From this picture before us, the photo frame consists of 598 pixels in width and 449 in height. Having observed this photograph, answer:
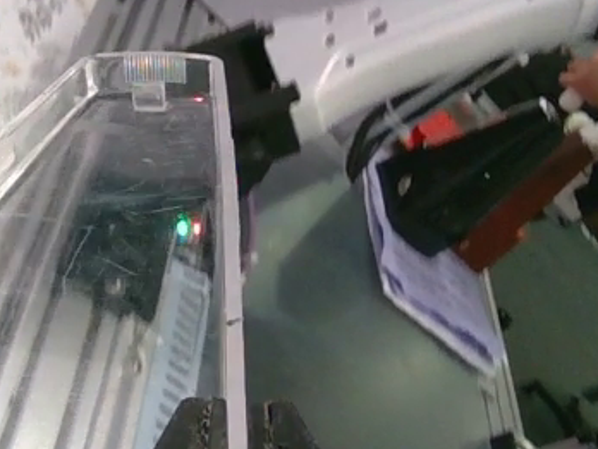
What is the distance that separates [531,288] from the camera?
3773 millimetres

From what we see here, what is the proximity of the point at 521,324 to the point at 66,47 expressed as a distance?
3.151 meters

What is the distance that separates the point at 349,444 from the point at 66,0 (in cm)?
42.1

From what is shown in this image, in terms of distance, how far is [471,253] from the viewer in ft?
3.117

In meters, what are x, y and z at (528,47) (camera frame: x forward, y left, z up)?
(0.444, -0.133, 0.104)

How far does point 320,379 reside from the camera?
61.4cm

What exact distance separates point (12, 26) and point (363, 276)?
41.3cm

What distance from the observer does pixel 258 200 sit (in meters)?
0.668

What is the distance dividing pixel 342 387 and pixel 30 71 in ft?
1.160

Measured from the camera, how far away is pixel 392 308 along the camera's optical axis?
2.530 feet

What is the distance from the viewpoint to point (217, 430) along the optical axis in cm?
8.5

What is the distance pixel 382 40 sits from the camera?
430mm

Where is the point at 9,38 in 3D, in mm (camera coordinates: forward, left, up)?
(508, 208, 133)

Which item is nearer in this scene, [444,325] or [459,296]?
[444,325]

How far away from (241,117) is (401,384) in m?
0.379

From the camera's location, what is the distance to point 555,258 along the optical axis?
172.87 inches

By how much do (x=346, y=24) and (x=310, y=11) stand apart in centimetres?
34.6

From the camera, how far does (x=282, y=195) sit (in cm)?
70.6

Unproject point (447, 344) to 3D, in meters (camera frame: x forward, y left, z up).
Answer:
(0.827, -0.156, -0.127)
